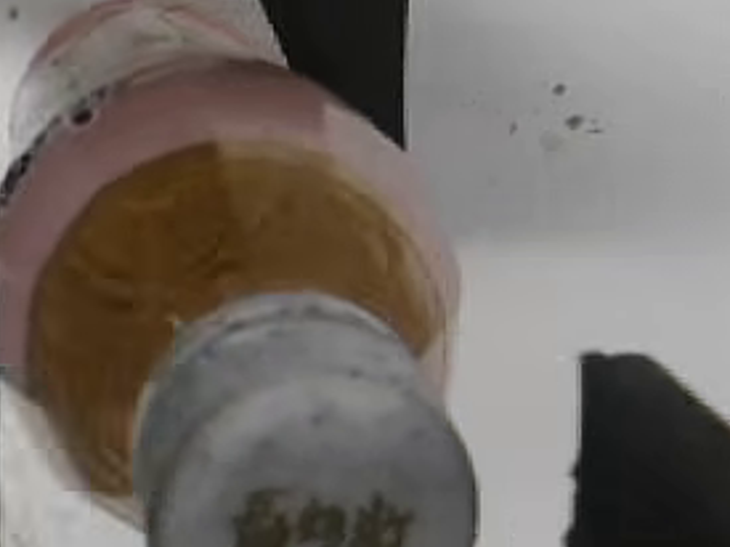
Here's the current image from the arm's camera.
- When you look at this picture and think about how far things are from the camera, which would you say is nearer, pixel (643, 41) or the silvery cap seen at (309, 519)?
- The silvery cap seen at (309, 519).
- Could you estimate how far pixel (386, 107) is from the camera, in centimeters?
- 20.0 centimeters.
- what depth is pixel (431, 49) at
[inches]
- 12.9 inches.
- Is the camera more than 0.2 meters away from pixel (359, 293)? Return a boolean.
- False
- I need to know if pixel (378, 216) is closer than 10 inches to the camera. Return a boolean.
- True
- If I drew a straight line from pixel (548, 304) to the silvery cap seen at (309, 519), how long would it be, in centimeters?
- 24.6 centimeters.
